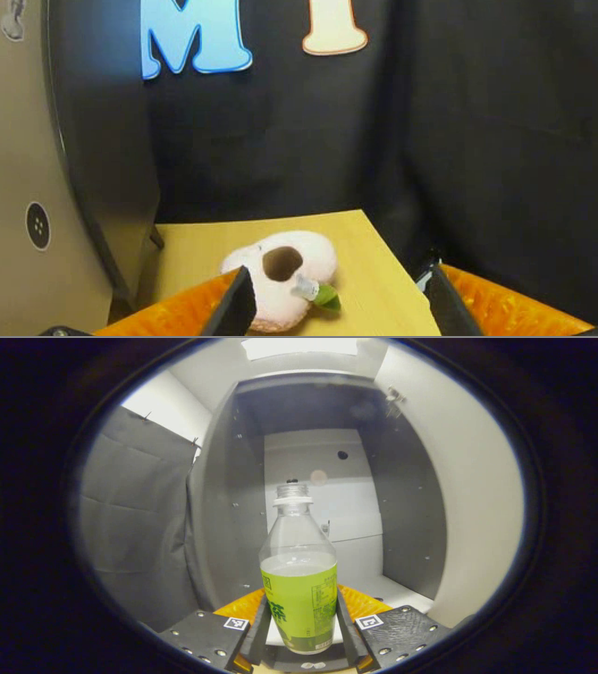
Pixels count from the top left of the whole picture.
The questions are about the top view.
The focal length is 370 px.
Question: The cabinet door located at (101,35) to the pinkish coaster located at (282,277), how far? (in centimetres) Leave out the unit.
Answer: 40.8

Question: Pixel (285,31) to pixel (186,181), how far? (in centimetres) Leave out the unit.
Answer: 47.3

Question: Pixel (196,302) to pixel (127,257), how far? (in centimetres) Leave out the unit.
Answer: 34.8

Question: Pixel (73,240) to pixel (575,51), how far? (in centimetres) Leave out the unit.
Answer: 79.6

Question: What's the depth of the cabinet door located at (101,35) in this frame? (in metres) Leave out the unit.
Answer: 0.364

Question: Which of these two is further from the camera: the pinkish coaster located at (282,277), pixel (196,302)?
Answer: pinkish coaster located at (282,277)

